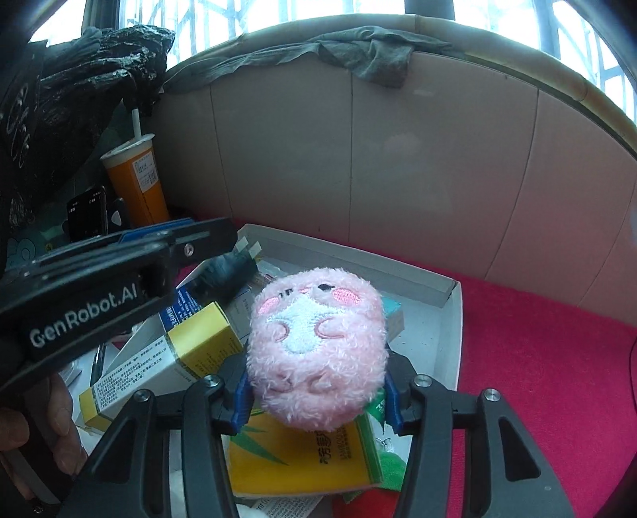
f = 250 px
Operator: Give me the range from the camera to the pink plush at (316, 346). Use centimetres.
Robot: 8 cm
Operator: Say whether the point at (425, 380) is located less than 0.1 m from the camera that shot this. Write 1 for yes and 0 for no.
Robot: 1
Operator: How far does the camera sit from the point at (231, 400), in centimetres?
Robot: 7 cm
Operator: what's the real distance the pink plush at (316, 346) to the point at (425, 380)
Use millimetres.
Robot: 42 mm
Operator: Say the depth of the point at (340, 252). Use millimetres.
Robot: 259 mm
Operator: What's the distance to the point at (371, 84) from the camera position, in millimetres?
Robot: 190 mm
